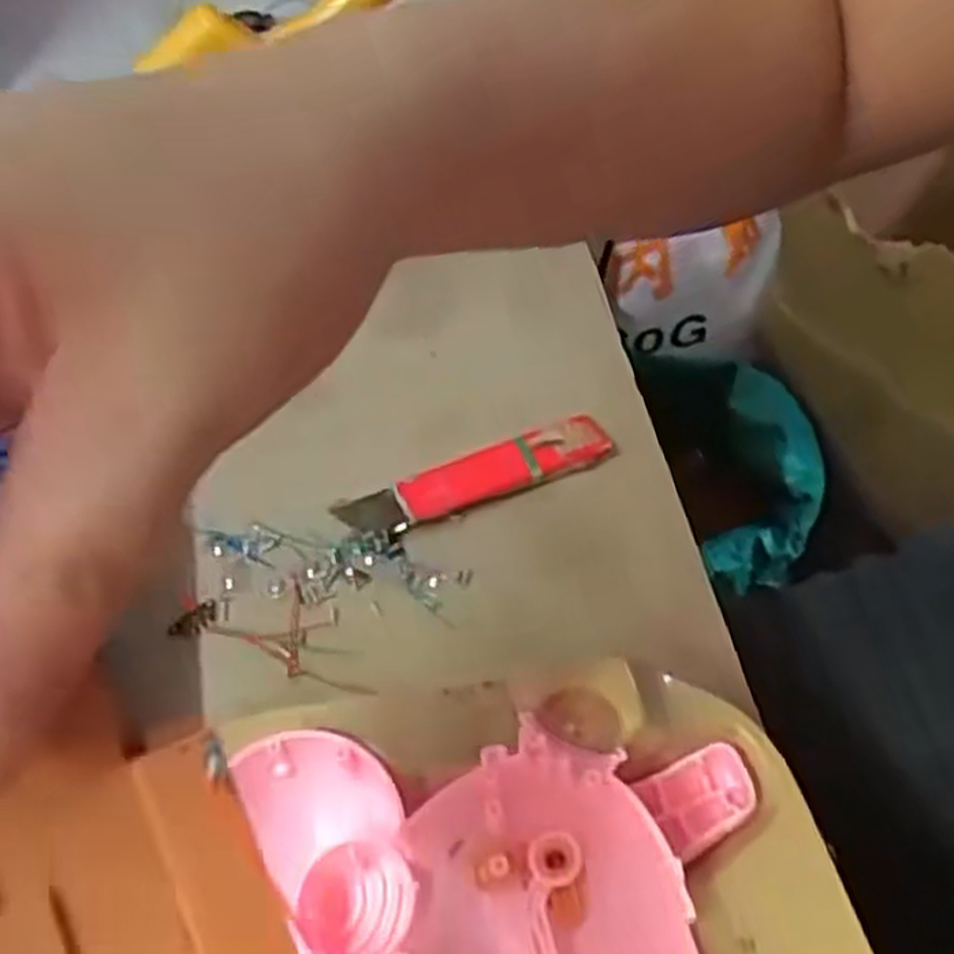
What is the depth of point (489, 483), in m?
0.368
